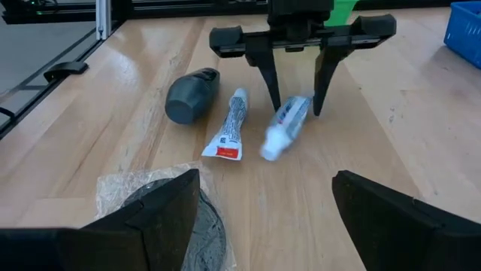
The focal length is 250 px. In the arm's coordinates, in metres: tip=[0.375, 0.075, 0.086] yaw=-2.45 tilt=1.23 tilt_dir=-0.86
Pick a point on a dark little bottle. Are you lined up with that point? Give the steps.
Dark little bottle: pixel (194, 89)
Going straight down, the gripper lands at: (265, 261)
Offset right in the picture: about -0.062 m
Offset up in the picture: about 0.154 m
Picture right, in the arm's axes = (cos(yaw), sin(yaw)) = (cos(-2.45), sin(-2.45)) = (-0.770, -0.638)
Picture up, in the arm's axes = (-sin(yaw), cos(yaw)) = (0.638, -0.770)
Move = offset right * picture right + offset up * picture up = -0.062 * (-0.770, -0.638) + 0.154 * (0.638, -0.770) = (0.146, -0.079) m
Goal = tip + move = (0.375, 0.075) + (0.146, -0.079) = (0.521, -0.004) m
Length of the move = sqrt(0.146^2 + (-0.079)^2) = 0.166 m
Lined up (within 0.02 m)? 0.166 >= 0.02, so no
